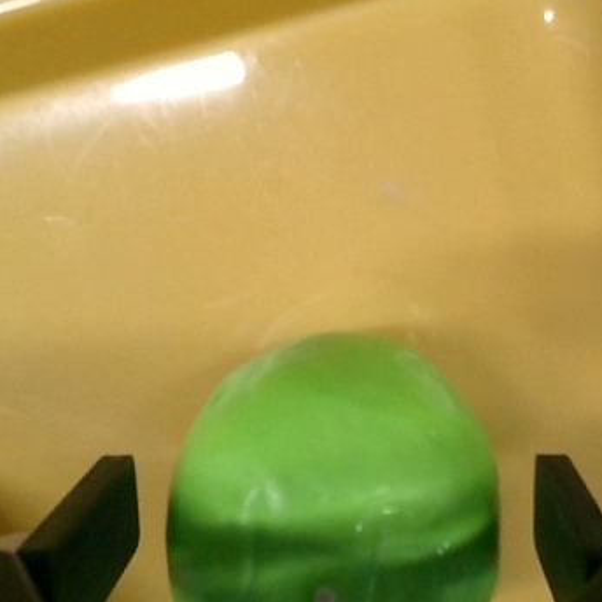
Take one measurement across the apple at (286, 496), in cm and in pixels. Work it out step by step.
Actual size ≈ 6.7 cm
Edge pixels: (170, 496), (499, 496)
Size in pixels = 499 - 170 = 329 px
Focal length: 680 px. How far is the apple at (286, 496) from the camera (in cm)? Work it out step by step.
Depth = focal length · actual size / size in pixels = 680 · 6.7 / 329 = 13.8 cm
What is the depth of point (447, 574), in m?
0.13
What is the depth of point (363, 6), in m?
0.18
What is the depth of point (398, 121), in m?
0.18
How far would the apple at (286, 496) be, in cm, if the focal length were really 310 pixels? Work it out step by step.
Depth = focal length · actual size / size in pixels = 310 · 6.7 / 329 = 6.3 cm
